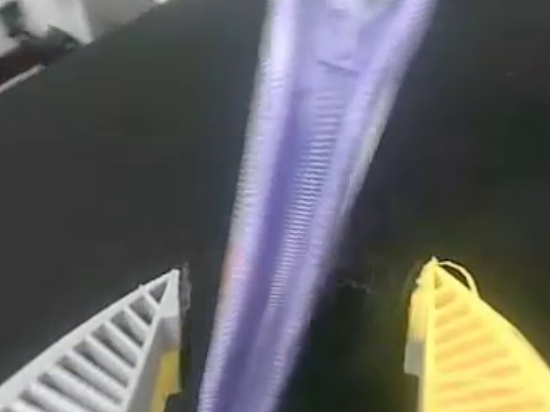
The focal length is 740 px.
Which is more close to camera, pixel column 501, row 186 or pixel column 71, row 71? Pixel column 501, row 186
how about pixel column 127, row 343, is it farther than 200 millimetres from the camera No
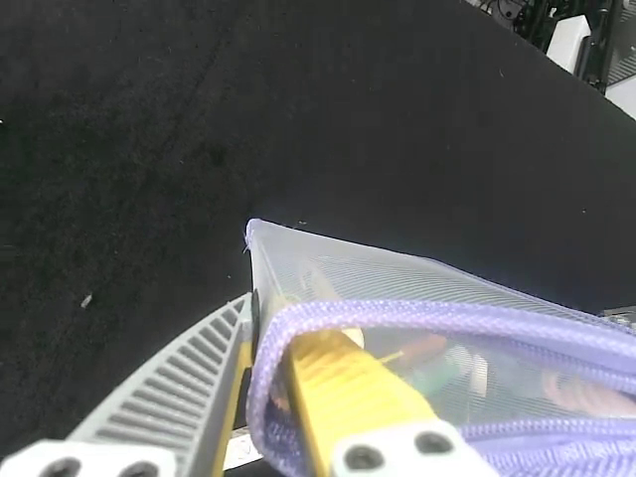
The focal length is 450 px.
Which is more close to camera, pixel column 85, row 299 or pixel column 341, row 80? Pixel column 85, row 299
how about pixel column 155, row 30, is it farther than 600 millimetres from the camera No
